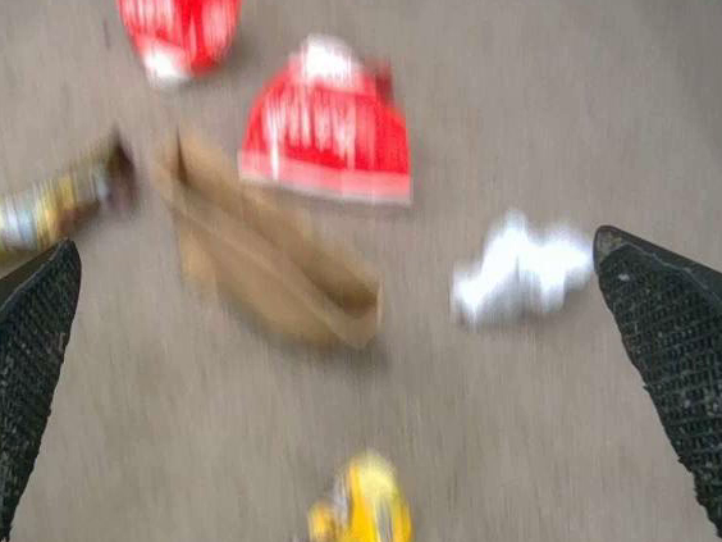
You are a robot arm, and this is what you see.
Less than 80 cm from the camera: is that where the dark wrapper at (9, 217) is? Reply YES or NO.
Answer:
YES.
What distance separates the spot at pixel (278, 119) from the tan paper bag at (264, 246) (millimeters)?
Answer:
About 103 mm.
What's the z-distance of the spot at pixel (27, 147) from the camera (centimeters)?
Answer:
About 45.5 cm.
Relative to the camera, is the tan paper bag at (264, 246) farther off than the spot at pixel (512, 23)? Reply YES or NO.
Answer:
NO.
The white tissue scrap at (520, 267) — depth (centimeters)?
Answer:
About 44.1 cm.
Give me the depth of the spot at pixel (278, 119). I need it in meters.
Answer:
About 0.469 m.
